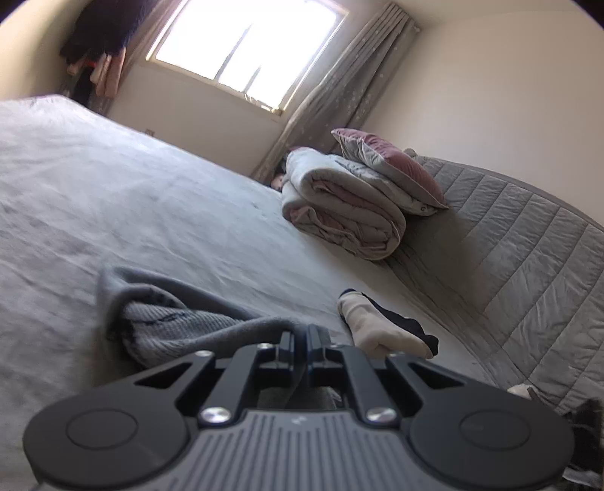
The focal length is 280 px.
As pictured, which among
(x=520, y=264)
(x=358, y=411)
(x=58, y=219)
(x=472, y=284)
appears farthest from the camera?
(x=472, y=284)

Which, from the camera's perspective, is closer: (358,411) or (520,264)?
(358,411)

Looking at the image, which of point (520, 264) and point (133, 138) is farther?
point (133, 138)

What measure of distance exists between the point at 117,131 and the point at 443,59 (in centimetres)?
214.1

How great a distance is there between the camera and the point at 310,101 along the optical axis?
196.5 centimetres

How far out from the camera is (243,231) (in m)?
0.671

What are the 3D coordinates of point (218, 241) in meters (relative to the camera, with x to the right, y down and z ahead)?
(-0.162, -0.050, 0.553)

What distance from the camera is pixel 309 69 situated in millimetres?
1940

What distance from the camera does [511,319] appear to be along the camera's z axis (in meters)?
0.661

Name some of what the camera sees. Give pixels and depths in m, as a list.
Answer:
- bed [112,212]: 0.414 m

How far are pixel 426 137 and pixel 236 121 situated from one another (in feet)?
4.830

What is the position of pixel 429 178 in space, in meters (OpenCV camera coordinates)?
(0.538, -0.361, 1.034)

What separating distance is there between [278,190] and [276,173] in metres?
0.461

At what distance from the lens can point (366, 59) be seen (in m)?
1.852

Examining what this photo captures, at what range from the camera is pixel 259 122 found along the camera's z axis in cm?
211.8

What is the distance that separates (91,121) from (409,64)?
7.771ft

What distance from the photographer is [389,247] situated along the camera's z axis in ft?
3.524

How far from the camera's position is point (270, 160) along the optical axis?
84.90 inches
